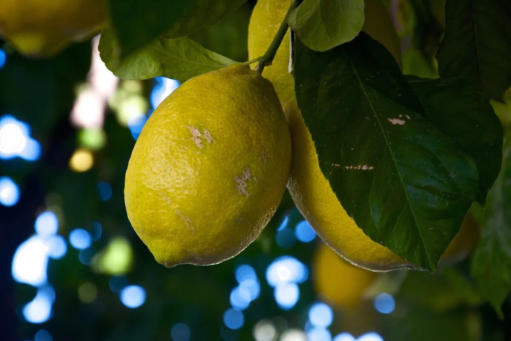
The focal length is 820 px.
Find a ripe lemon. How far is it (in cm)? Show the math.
Pixel: (208, 167)
Opposite edges: (164, 264), (253, 70)
Apparent size = √((253 − 164)² + (264 − 70)²) = 213 px
Physical size ≈ 8.7 cm
Distance from the camera = focal length × physical size / apparent size = 820 × 8.7 / 213 = 33.5 cm
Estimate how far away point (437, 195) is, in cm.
32.0
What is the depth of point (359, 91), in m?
0.335
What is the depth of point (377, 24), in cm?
38.1
